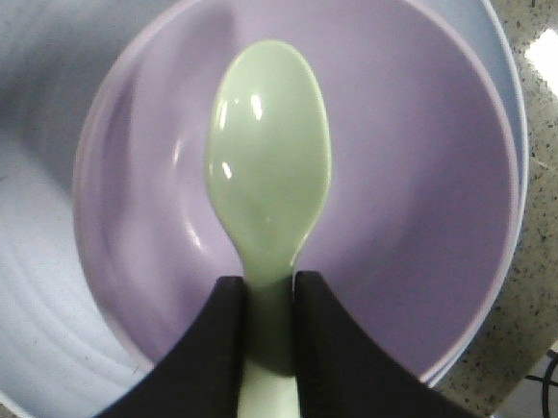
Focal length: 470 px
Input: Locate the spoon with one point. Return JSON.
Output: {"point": [269, 170]}
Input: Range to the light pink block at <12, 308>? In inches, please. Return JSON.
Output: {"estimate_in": null}
